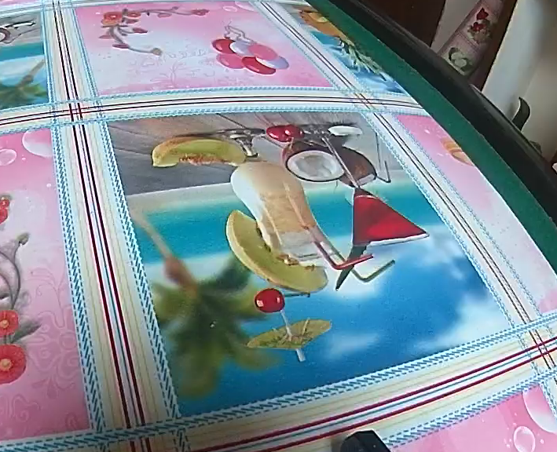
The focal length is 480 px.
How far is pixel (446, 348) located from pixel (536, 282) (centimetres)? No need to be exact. 7 cm.
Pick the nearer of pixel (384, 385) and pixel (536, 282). Pixel (384, 385).
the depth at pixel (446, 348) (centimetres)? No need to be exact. 15 cm.
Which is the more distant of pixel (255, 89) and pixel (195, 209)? Pixel (255, 89).
